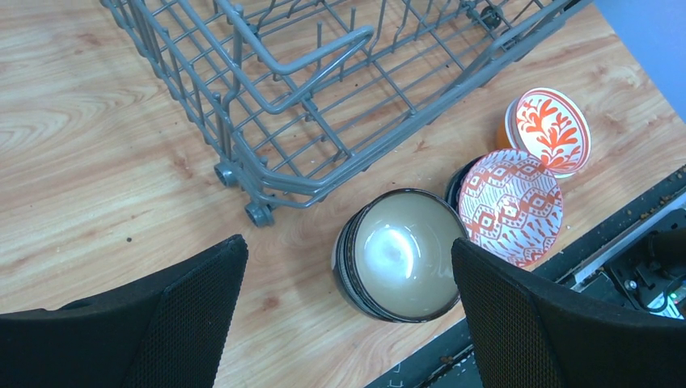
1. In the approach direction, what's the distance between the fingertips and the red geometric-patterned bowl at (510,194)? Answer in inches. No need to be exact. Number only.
7
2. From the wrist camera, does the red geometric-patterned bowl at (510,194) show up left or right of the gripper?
right
